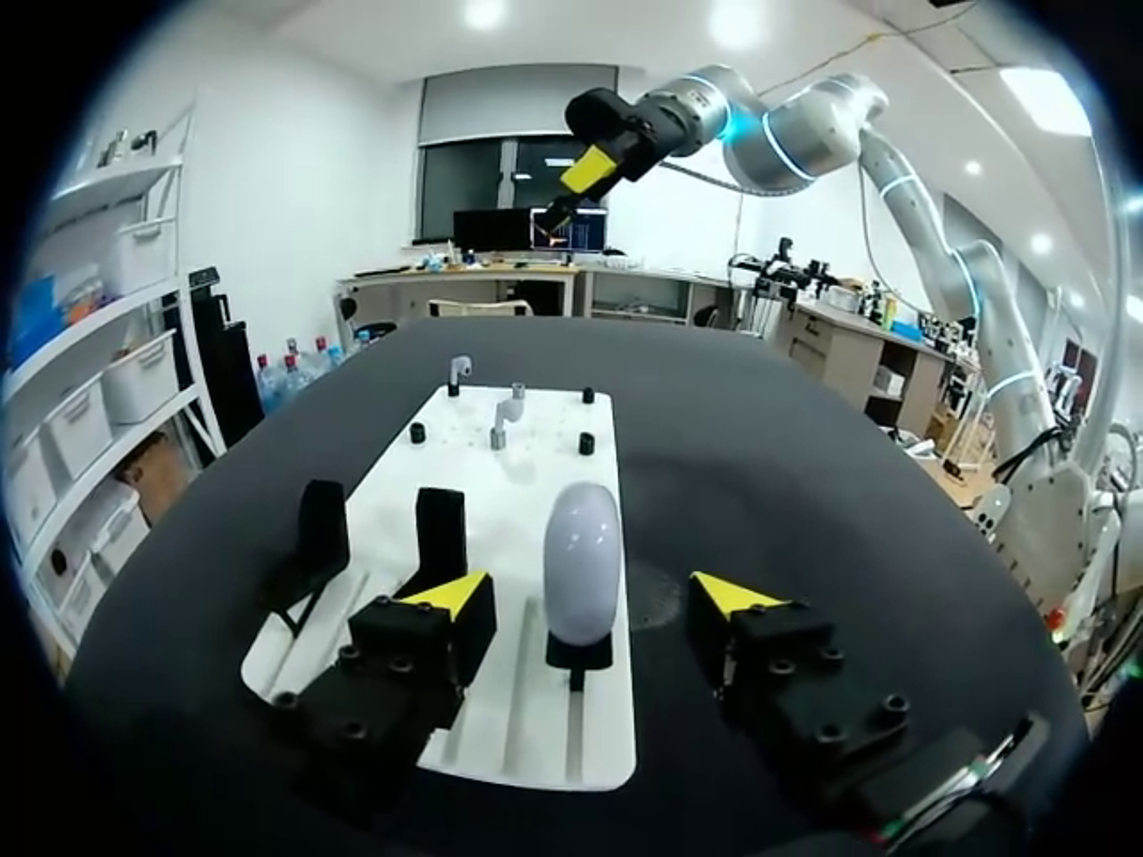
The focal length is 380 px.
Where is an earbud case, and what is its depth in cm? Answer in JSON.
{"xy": [583, 556], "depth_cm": 9.8}
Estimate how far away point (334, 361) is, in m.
1.404
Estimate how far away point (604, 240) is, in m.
2.329
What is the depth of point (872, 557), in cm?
17.6
